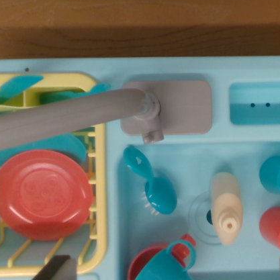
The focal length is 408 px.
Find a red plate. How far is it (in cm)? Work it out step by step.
Pixel: (42, 194)
Edge pixels: (42, 149), (42, 240)
Apparent size = 240 - 149 = 91 px
Physical size ≈ 9.8 cm
Depth = focal length * physical size / apparent size = 408 * 9.8 / 91 = 43.9 cm
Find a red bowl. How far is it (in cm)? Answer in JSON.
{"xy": [141, 262], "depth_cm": 39.8}
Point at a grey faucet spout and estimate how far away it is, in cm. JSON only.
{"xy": [50, 122], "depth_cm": 20.6}
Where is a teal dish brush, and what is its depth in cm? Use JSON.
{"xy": [152, 183], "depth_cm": 41.1}
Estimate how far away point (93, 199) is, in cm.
40.5
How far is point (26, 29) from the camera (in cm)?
48.1
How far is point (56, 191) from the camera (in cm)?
42.4
